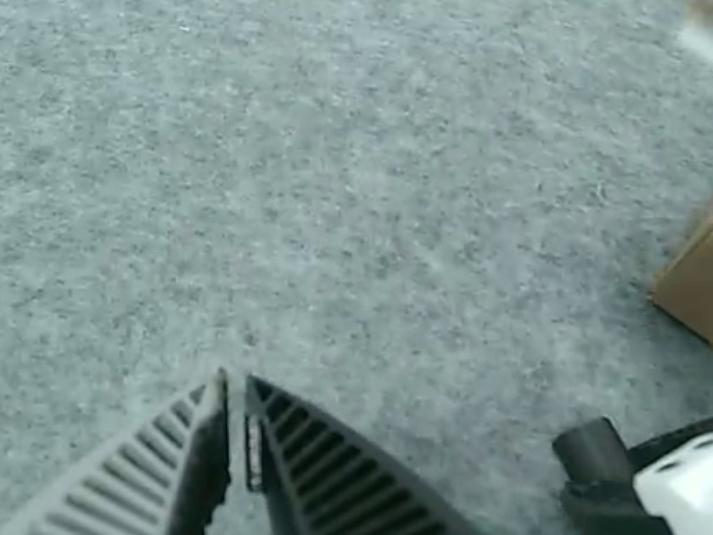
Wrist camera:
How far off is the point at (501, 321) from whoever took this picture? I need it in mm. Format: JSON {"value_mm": 229}
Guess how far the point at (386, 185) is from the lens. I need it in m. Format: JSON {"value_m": 0.243}
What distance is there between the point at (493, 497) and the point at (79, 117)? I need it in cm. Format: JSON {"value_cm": 16.2}
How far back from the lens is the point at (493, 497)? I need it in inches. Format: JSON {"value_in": 7.9}
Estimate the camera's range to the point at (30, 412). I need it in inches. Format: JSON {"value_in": 7.0}
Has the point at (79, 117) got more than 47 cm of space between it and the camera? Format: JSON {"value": false}
